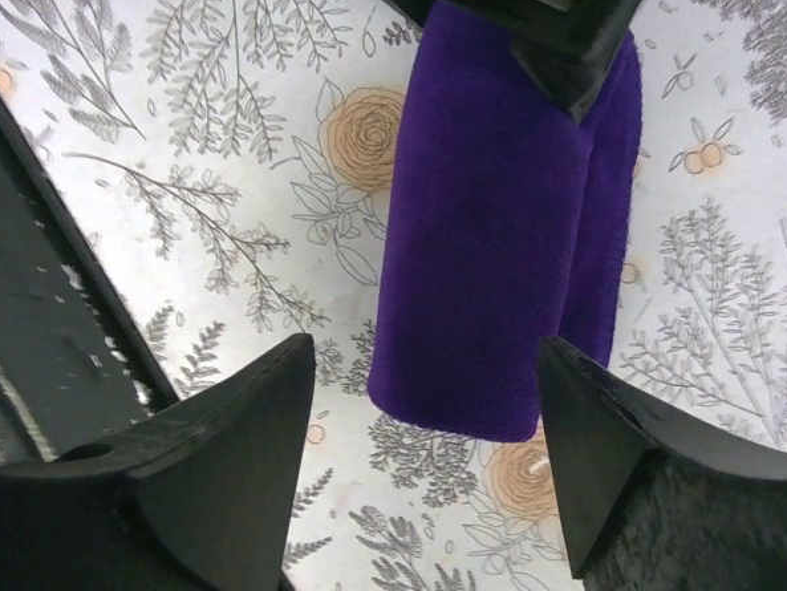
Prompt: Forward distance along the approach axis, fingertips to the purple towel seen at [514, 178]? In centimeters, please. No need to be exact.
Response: Approximately 5 cm.

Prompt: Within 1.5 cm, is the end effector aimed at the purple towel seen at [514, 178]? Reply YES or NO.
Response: NO.

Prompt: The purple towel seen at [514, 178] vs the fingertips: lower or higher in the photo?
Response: Higher.

